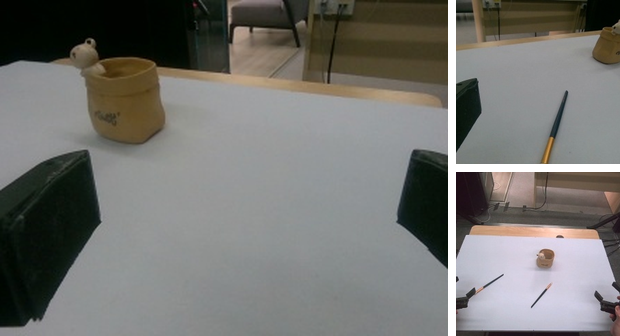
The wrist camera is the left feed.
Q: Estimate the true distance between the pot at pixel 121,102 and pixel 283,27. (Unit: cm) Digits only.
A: 331.9
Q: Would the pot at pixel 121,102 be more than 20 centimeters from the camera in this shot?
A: Yes.
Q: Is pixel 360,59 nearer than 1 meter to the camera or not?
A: No.
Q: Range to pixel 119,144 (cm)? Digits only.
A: 34.6
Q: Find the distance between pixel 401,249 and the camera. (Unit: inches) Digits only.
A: 8.0
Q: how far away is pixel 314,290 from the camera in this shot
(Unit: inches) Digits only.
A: 7.2
